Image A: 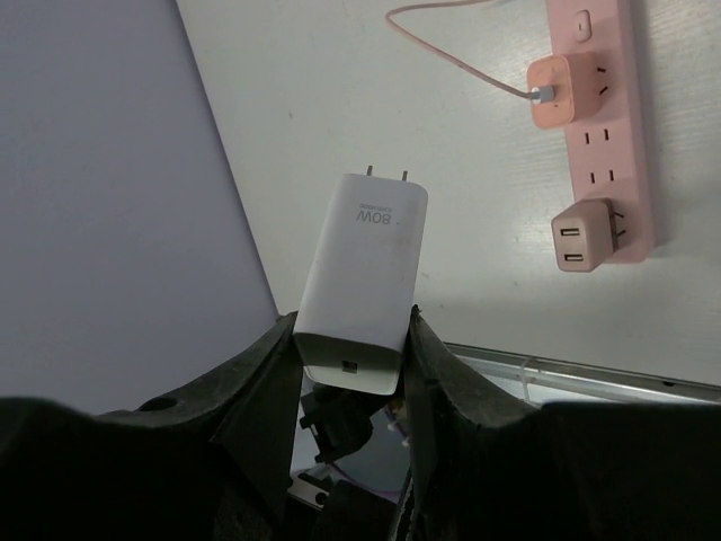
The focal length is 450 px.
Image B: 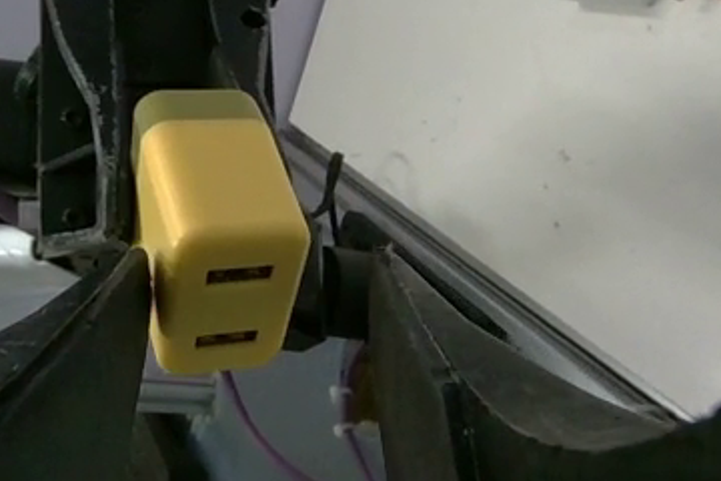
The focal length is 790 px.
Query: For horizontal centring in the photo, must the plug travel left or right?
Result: right
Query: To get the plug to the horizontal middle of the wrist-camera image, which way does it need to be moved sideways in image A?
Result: left
